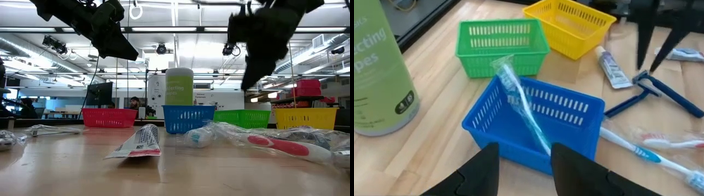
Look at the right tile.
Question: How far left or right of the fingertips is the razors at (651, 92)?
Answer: 0.235 m right

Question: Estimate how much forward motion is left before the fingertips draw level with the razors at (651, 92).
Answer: 0.275 m

